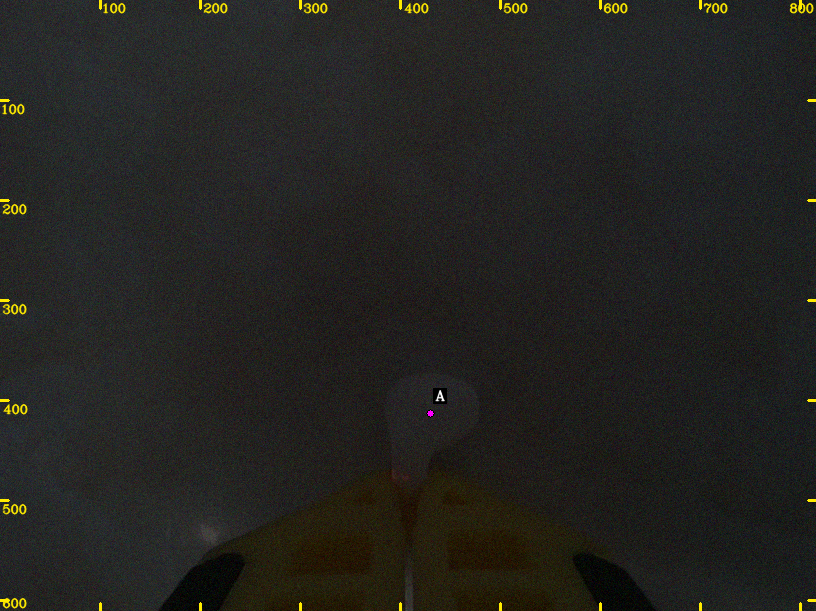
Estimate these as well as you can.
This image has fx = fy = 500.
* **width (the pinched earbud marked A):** 1.9cm.
